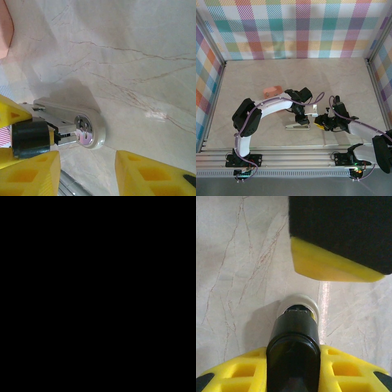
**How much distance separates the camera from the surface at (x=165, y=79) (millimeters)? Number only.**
87

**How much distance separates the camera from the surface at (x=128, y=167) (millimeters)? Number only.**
71

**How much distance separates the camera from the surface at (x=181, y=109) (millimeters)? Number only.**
87

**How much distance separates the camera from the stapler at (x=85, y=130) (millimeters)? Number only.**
143

